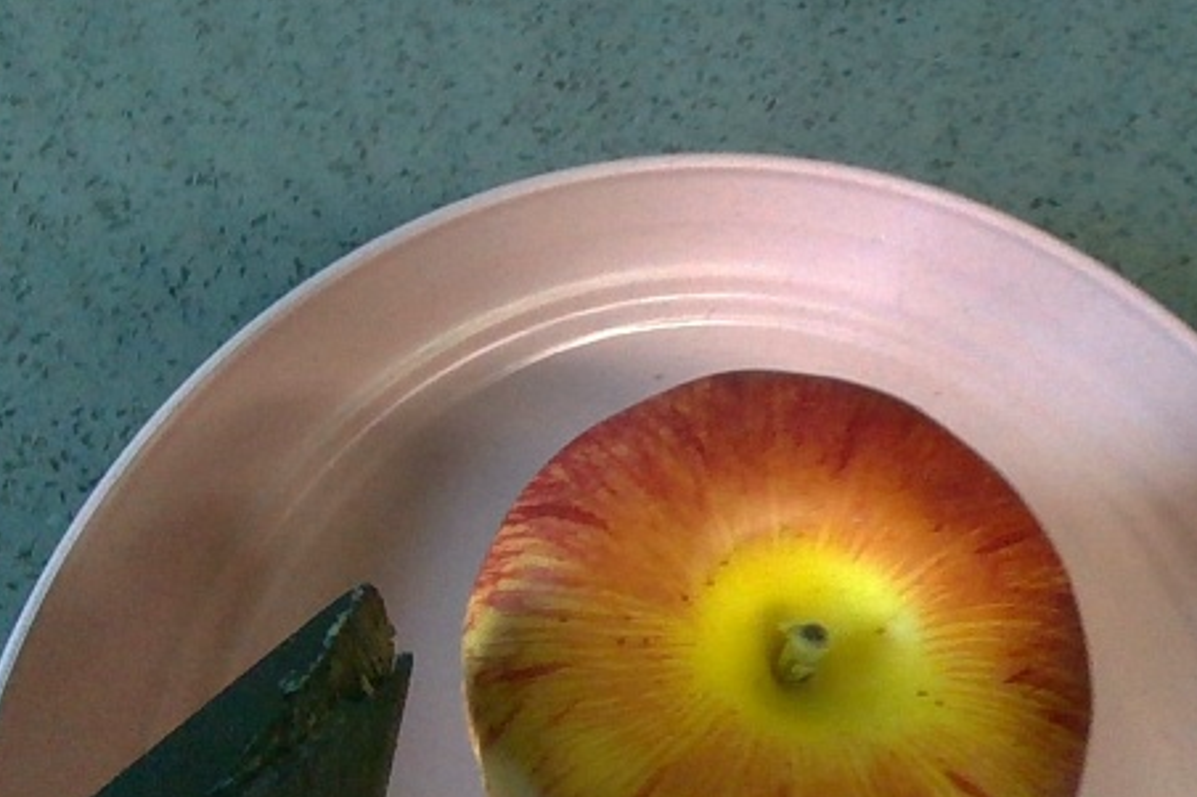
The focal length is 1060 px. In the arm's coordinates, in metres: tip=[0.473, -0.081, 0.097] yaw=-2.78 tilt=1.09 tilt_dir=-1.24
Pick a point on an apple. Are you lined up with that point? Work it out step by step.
Apple: pixel (779, 679)
Spot straight below the gripper: (809, 611)
Offset right in the picture ≈ -0.003 m
Offset up in the picture ≈ -0.006 m
Picture right, in the arm's axes = (cos(yaw), sin(yaw)) = (cos(-2.78), sin(-2.78)) = (-0.935, -0.354)
Picture up, in the arm's axes = (-sin(yaw), cos(yaw)) = (0.354, -0.935)
Move = offset right × picture right + offset up × picture up = -0.003 × (-0.935, -0.354) + (-0.006) × (0.354, -0.935) = (0.001, 0.007) m
Goal = tip + move = (0.473, -0.081) + (0.001, 0.007) = (0.474, -0.074) m
Distance to move = √(0.001² + 0.007²) = 0.007 m
Lined up (within 0.02 m)? 0.007 < 0.02, so yes
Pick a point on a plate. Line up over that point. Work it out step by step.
Plate: pixel (538, 297)
Spot straight below the gripper: (809, 611)
Offset right in the picture ≈ -0.037 m
Offset up in the picture ≈ 0.070 m
Picture right, in the arm's axes = (cos(yaw), sin(yaw)) = (cos(-2.78), sin(-2.78)) = (-0.935, -0.354)
Picture up, in the arm's axes = (-sin(yaw), cos(yaw)) = (0.354, -0.935)
Move = offset right × picture right + offset up × picture up = -0.037 × (-0.935, -0.354) + 0.070 × (0.354, -0.935) = (0.059, -0.052) m
Goal = tip + move = (0.473, -0.081) + (0.059, -0.052) = (0.532, -0.133) m
Distance to move = √(0.059² + (-0.052)²) = 0.079 m
Lined up to begin with (within 0.02 m)? 0.079 ≥ 0.02, so no
